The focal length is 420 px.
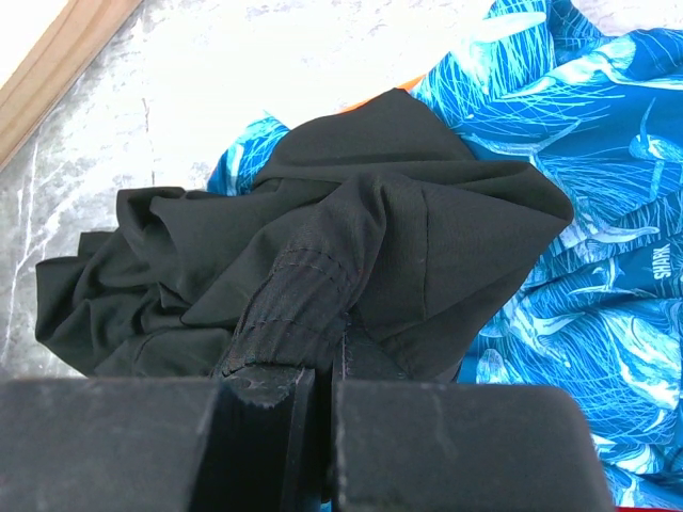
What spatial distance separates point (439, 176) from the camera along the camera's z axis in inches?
7.22

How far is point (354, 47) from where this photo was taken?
322mm

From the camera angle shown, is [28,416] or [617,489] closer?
[28,416]

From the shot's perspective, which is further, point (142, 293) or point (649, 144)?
point (142, 293)

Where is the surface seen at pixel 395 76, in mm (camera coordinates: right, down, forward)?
(34, -135, 319)

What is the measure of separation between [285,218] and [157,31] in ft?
0.858

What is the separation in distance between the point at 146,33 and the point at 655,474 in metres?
0.514

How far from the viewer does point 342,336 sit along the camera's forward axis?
4.02 inches

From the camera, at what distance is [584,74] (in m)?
0.191

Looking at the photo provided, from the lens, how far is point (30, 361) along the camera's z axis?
42.2 cm

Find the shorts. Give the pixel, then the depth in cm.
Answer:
(427,236), 15.7 cm

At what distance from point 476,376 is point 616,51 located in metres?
0.189

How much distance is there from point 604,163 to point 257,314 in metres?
0.187

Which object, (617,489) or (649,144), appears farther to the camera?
(617,489)

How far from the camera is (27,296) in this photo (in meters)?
0.413

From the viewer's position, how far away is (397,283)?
6.19 inches

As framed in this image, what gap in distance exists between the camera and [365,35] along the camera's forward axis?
320 mm

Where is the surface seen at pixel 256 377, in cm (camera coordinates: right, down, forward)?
(-1.7, 2.3, 7.8)
